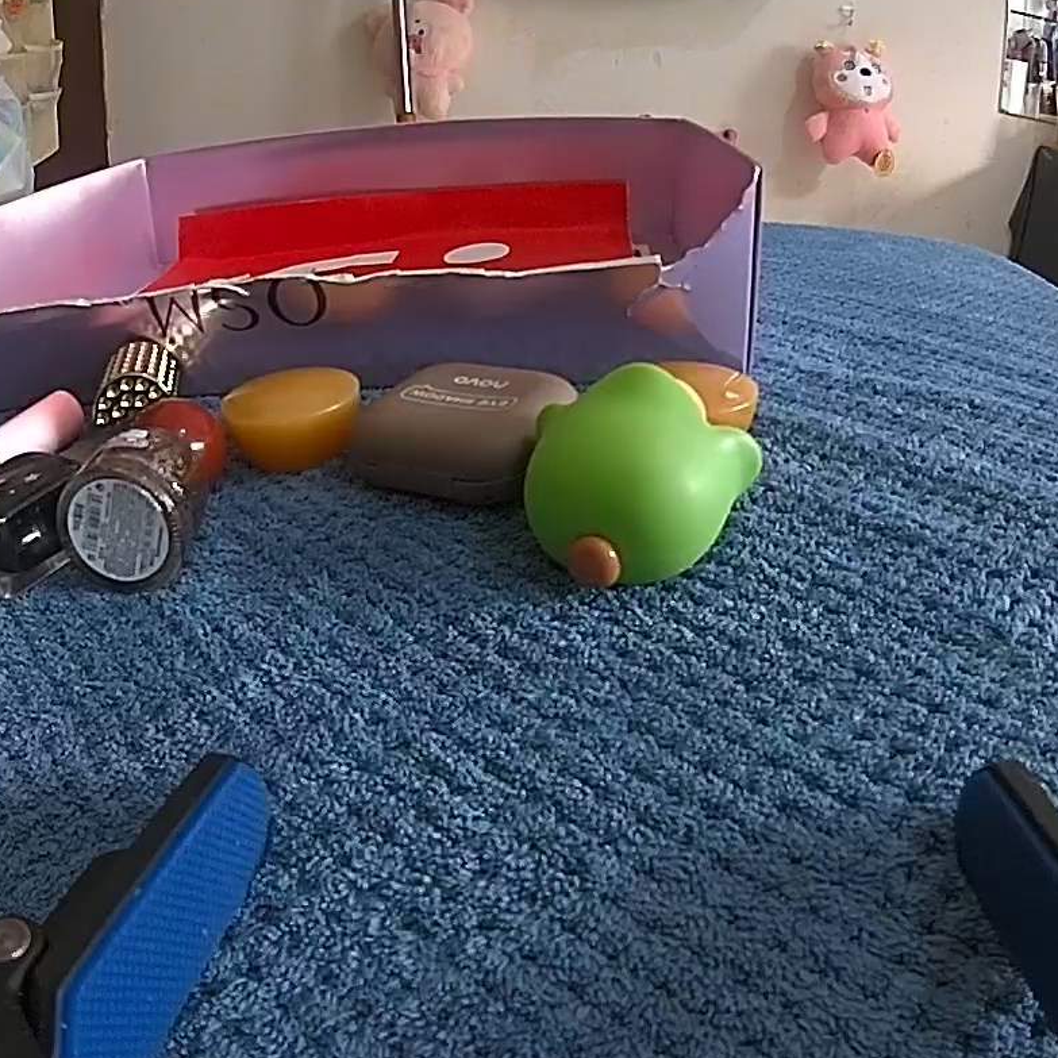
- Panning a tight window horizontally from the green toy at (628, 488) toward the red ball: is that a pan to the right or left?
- Left
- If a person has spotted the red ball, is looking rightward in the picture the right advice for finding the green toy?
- Yes
